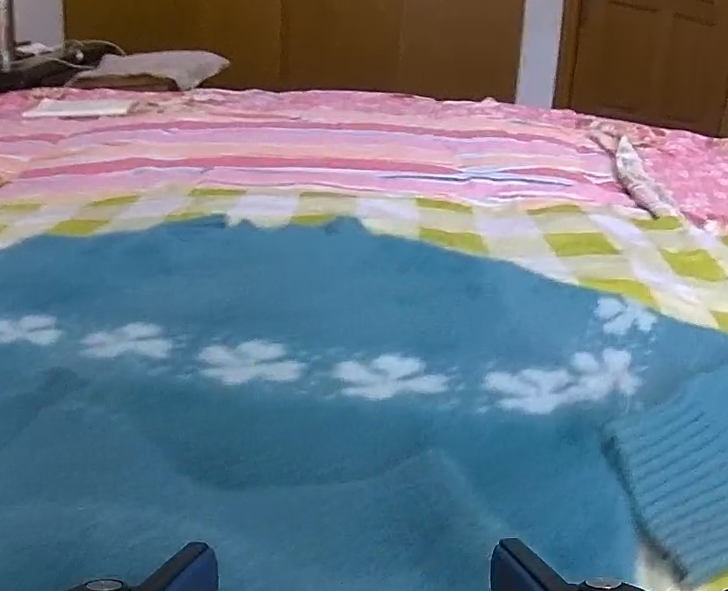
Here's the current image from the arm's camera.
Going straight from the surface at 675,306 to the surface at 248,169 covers 490 millimeters.
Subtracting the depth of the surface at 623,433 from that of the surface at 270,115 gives 746 millimeters.
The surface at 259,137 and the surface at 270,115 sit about 146 millimeters from each other.
